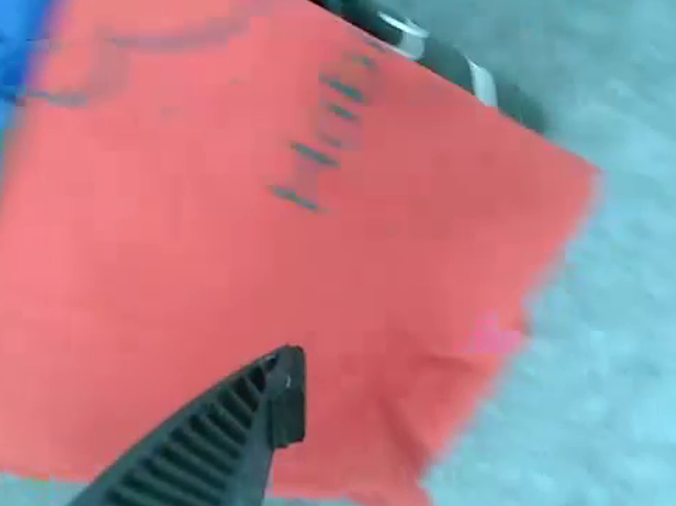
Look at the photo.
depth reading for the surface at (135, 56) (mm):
180
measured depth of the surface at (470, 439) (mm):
266
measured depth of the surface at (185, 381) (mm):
192
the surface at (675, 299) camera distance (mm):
273
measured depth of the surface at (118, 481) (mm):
90
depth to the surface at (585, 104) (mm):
262
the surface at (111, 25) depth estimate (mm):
178
